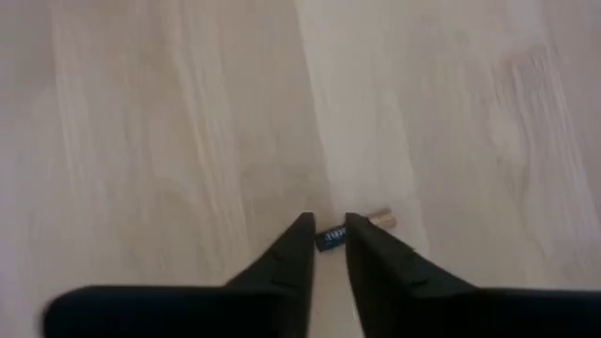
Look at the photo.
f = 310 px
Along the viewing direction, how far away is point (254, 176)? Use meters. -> 0.159
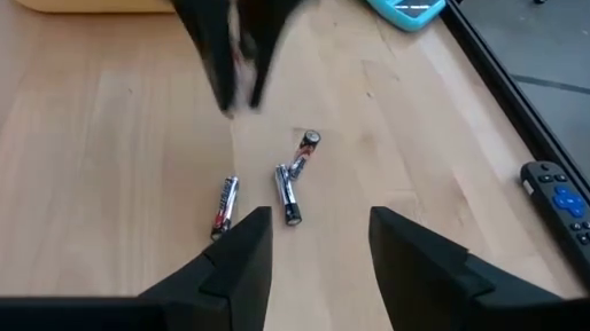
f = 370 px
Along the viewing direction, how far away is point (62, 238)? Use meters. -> 0.190
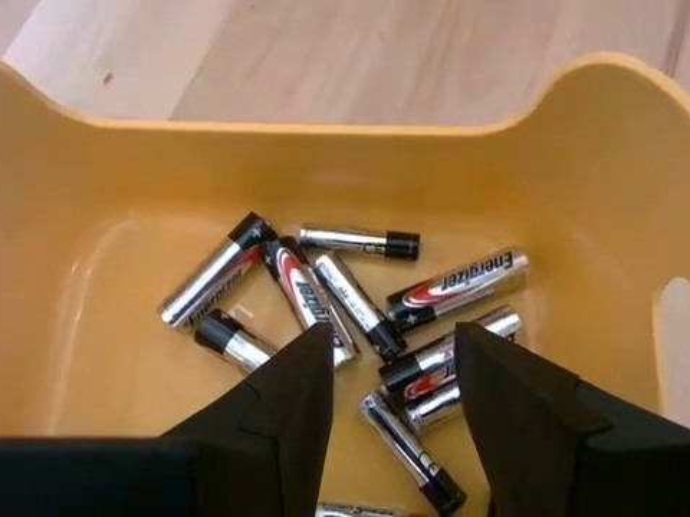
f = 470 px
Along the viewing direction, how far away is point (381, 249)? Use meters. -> 0.169
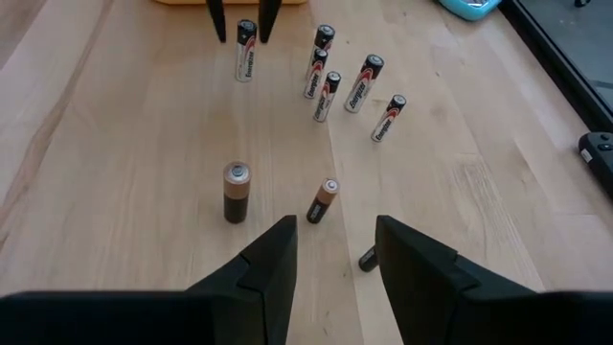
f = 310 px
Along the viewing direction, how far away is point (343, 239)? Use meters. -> 0.200
